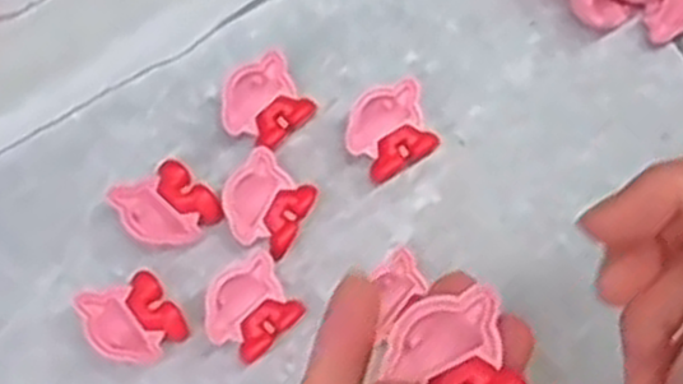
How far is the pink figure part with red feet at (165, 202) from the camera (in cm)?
39.5
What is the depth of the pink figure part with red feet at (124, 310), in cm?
38.5
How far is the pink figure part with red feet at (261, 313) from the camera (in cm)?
38.7
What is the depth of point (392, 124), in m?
0.40
